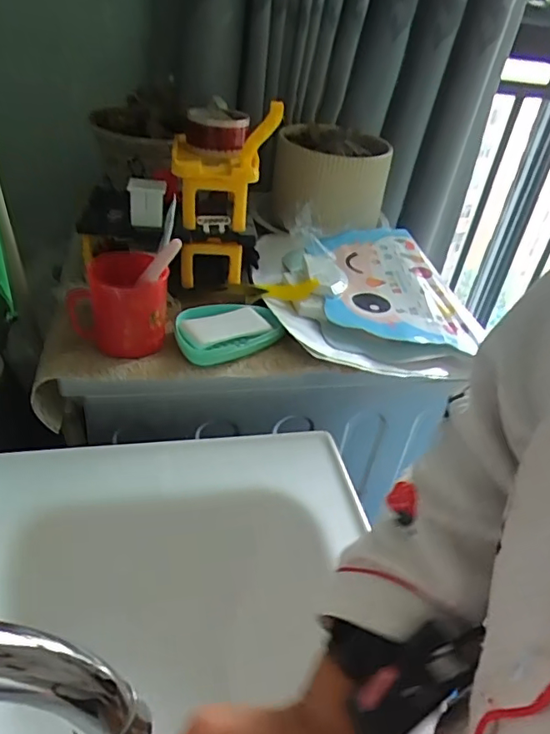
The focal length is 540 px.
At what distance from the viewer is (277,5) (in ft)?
3.149

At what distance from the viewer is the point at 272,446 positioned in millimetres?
597

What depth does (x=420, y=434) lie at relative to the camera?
2.401 feet

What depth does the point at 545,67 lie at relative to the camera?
1248 millimetres

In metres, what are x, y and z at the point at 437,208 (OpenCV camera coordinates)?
(0.341, -0.332, 1.139)

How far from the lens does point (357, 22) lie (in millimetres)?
954

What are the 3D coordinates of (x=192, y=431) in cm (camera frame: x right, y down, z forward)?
(-10.1, 7.9, 66.8)

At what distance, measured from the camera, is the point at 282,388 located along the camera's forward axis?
2.156 ft

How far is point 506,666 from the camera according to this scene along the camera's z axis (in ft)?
0.678

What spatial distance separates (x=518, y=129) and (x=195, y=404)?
1.195 meters

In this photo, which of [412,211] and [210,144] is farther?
[412,211]

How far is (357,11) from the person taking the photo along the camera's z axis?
936mm

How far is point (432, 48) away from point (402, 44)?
5.7cm

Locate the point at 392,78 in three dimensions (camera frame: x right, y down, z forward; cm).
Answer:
(22.5, -54.9, 103.8)

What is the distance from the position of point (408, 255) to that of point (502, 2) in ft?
1.531

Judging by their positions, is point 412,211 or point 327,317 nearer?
point 327,317

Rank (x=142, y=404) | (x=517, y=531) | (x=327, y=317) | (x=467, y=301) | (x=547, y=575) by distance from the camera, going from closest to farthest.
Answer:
(x=547, y=575) → (x=517, y=531) → (x=142, y=404) → (x=327, y=317) → (x=467, y=301)

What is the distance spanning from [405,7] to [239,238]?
587mm

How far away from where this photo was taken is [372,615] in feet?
1.048

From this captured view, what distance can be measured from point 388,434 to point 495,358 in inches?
16.49

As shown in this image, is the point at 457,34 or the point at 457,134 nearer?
the point at 457,34

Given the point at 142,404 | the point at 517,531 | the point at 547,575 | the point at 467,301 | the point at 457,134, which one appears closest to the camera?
the point at 547,575

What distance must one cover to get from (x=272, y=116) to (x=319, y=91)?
1.441 ft
